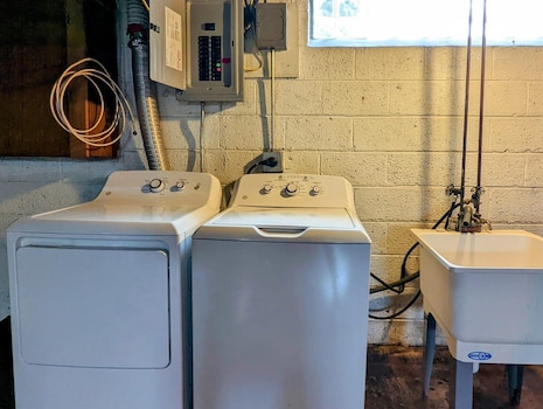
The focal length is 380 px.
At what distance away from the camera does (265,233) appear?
1267mm

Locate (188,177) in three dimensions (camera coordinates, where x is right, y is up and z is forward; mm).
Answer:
(-382, 131, 1828)

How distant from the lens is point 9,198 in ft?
7.10

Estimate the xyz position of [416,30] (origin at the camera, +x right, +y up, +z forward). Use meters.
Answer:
(0.77, 0.92, 1.92)

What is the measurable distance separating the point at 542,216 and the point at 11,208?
2.77 meters

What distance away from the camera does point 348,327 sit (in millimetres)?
1233

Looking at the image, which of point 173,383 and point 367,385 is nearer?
point 173,383

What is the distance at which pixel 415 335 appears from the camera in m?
2.01

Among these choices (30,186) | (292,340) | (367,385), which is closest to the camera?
(292,340)

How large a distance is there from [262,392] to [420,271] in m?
0.79

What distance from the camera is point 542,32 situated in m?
1.85

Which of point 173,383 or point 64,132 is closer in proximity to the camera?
point 173,383

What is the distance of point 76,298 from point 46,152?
91 cm

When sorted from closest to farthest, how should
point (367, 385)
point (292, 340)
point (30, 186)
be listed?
1. point (292, 340)
2. point (367, 385)
3. point (30, 186)

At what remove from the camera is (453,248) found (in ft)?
5.08

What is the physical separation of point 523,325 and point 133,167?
1.87m

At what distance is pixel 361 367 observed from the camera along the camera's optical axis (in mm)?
1249

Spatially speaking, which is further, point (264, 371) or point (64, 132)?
point (64, 132)

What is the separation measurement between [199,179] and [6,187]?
112 centimetres

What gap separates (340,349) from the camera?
1244 millimetres

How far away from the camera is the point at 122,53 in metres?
2.03

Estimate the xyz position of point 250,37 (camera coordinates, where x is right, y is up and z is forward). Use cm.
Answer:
(-10, 86, 195)

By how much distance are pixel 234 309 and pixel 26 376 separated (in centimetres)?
76
